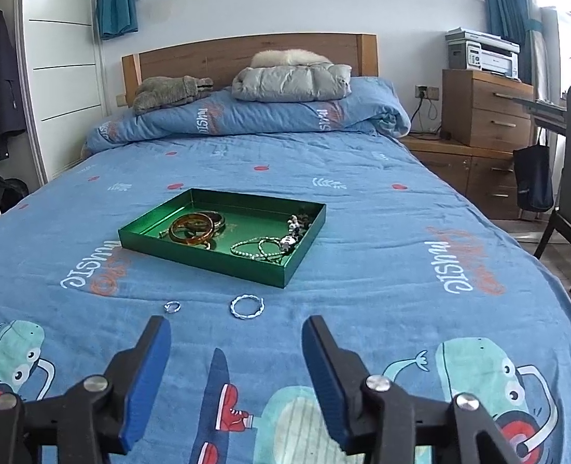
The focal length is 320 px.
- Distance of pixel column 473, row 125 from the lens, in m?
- 1.448 m from the camera.
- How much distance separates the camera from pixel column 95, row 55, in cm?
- It's roughly 161.0 cm from the lens.
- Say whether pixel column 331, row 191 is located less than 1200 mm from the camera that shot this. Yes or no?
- yes
